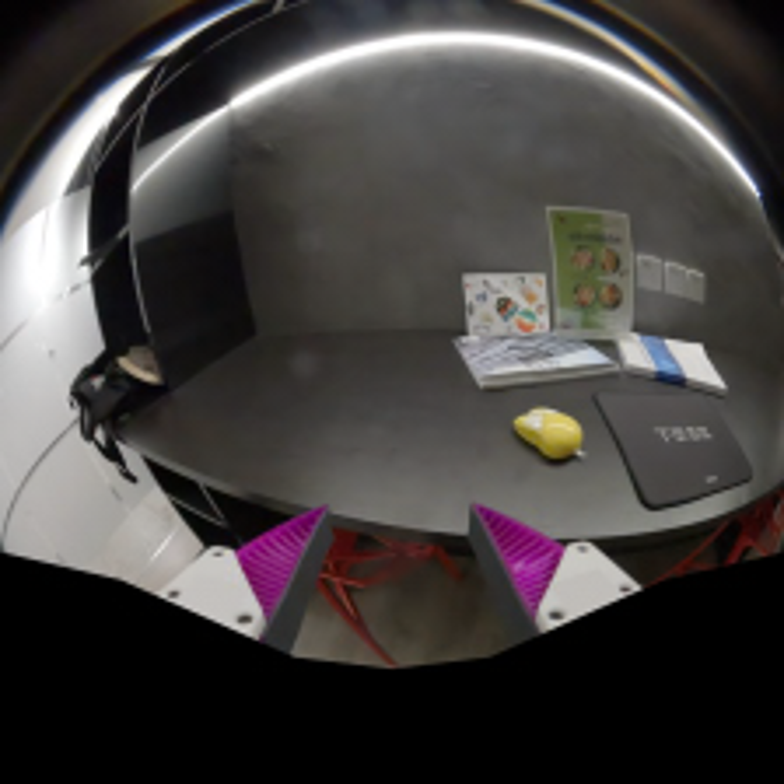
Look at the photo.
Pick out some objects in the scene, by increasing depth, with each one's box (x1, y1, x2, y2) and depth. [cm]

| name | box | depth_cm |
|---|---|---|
| yellow computer mouse | [514, 410, 584, 458] | 32.0 |
| magazine | [455, 332, 620, 388] | 55.3 |
| green brochure | [546, 206, 634, 340] | 55.8 |
| white patterned card | [462, 273, 550, 336] | 67.9 |

